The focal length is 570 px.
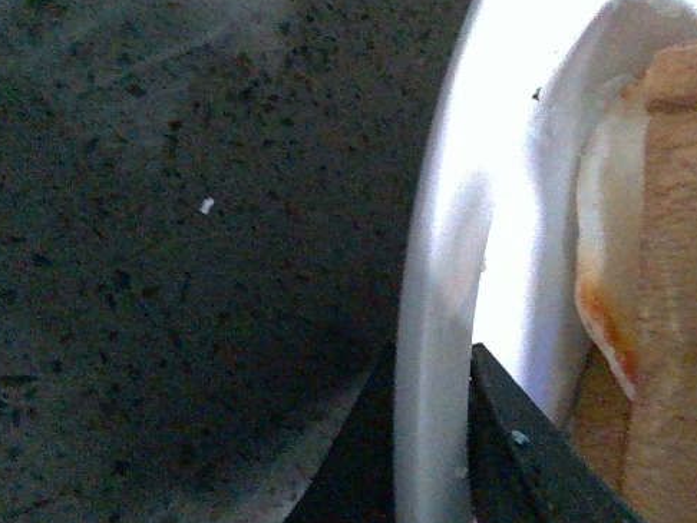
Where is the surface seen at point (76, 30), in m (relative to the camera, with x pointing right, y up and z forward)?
(-0.035, 0.029, 0.073)

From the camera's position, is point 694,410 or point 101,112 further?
point 694,410

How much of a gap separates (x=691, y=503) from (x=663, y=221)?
0.05m

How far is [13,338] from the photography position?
2.97 inches

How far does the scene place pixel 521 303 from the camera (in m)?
0.12

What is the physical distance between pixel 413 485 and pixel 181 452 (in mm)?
39

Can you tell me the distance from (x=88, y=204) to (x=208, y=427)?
3.9cm

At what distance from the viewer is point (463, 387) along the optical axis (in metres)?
0.07

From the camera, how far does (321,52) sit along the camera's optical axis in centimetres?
9.4

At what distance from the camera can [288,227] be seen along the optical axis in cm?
9.5

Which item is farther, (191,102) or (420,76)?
(420,76)

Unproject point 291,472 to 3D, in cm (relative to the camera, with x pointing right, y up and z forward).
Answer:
(-1.0, -3.7, 10.1)

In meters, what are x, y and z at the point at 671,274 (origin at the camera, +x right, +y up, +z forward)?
(0.058, -0.002, 0.099)

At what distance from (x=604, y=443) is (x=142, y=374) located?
93mm

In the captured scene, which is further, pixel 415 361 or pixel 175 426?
pixel 175 426

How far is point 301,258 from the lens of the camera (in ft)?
0.32

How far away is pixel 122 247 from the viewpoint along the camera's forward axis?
0.08 m

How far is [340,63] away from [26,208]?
53 mm

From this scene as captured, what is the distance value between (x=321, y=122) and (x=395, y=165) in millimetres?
17

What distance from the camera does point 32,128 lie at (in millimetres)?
72

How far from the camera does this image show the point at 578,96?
0.11 meters
